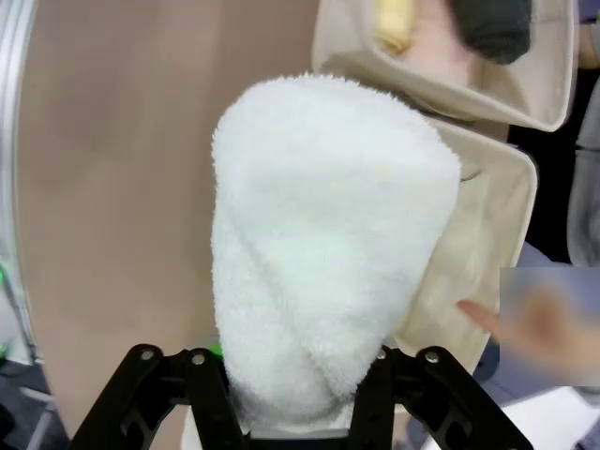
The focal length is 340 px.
(1) how much further back is the spot at (63, 349) compared to the spot at (399, 165)
No need to be exact. Reply in plain English.
Solution: 276 mm farther.
(2) how much further back is the spot at (26, 337) compared to the spot at (365, 44)
No need to be exact. Reply in plain English.
Solution: 283 mm farther.
(3) how much further back is the spot at (36, 374) compared to the spot at (250, 377)
No need to be exact. Reply in plain English.
Solution: 430 mm farther.
(4) Distance from camera to the spot at (150, 357): does it exceed 210 mm? Return a boolean.
Solution: false
(5) how far is it the spot at (250, 377) to the spot at (399, 165)
No need to be exact. Reply in plain English.
Solution: Just about 74 mm.
